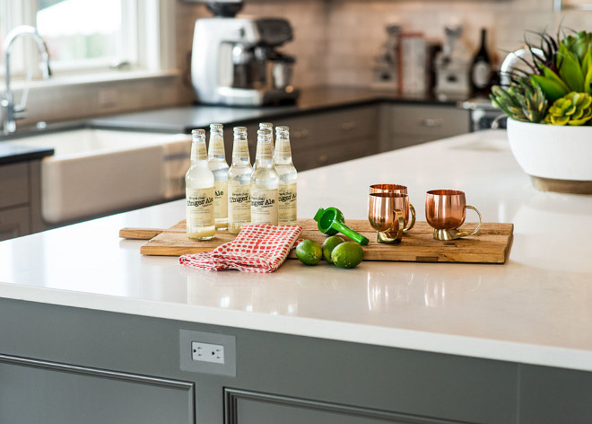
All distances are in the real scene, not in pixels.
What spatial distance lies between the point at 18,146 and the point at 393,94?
124 inches

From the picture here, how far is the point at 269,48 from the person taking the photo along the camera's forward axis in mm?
4672

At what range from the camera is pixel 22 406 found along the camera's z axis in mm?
1650

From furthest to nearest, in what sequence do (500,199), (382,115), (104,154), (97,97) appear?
(382,115), (97,97), (104,154), (500,199)

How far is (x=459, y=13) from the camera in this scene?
5.75 metres

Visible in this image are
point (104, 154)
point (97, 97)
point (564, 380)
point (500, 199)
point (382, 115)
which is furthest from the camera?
point (382, 115)

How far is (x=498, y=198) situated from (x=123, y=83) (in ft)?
8.83

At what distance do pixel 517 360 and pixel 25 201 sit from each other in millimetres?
2234

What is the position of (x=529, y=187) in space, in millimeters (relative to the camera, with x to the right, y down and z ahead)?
(684, -72, 2500)

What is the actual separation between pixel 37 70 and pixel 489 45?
3.05 m

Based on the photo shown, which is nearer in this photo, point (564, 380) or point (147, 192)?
point (564, 380)

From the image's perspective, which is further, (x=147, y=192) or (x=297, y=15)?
(x=297, y=15)

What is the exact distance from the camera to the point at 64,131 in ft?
12.8

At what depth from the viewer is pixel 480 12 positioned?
5691mm

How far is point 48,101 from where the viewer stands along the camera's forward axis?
13.3ft

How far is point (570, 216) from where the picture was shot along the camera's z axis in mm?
2133

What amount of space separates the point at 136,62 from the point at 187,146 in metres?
1.29

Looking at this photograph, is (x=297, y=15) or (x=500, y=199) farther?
(x=297, y=15)

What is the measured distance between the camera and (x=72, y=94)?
4.19 m

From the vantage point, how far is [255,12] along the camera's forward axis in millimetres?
5414

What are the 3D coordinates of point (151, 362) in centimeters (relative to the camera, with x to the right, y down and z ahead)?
(-26, 27, 152)

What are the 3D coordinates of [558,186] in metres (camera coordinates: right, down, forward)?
(0.74, -0.07, 2.39)

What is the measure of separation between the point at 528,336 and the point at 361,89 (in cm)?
498
